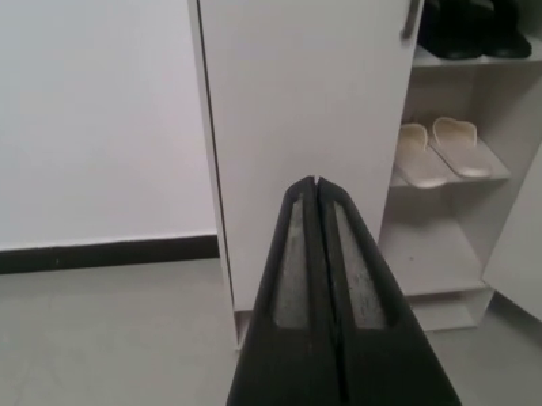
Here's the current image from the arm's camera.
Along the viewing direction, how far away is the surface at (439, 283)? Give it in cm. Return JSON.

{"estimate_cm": 78}

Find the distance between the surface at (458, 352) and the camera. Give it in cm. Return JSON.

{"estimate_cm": 82}

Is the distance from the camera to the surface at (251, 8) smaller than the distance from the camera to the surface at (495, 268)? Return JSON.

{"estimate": true}

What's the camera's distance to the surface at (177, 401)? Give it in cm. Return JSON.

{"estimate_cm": 75}

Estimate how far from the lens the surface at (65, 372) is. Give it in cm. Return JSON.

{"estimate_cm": 80}

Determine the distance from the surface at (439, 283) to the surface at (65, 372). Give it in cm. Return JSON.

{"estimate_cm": 69}

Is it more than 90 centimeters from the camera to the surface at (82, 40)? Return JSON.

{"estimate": false}

